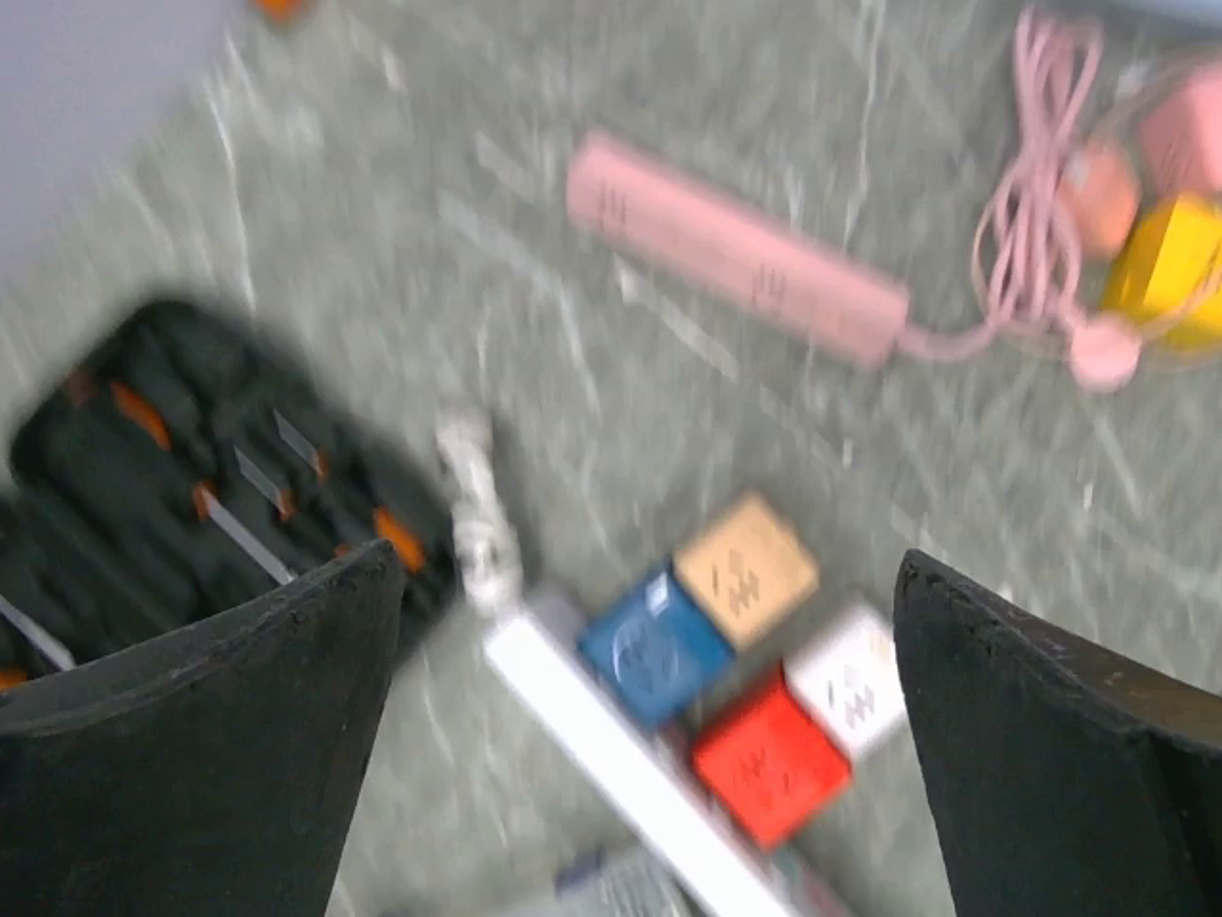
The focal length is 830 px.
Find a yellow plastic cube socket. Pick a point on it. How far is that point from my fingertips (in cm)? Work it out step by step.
Where the fingertips would meet: at (647, 560), depth ≈ 14.9 cm
Yellow plastic cube socket: at (1192, 237), depth ≈ 42.6 cm
Forward = object depth − fingertip depth = 42.6 − 14.9 = 27.7 cm
Right of the fingertips ≈ 27.3 cm
Down from the fingertips ≈ -13.5 cm
Distance = √(forward² + right² + down²) = √(27.7² + 27.3² + (-13.5)²) = 41.2 cm
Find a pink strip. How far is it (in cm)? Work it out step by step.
Location: (634, 201)
Edges: (569, 168), (898, 334)
Apparent size = √((898 − 569)² + (334 − 168)²) = 369 px
Real size ≈ 20.0 cm
Distance = focal length × real size / apparent size = 830 × 20.0 / 369 = 45.0 cm
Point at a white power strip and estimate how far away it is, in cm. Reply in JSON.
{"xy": [590, 744], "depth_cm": 39.7}
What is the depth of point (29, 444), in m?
0.459
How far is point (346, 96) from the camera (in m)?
0.496
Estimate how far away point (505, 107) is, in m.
0.495
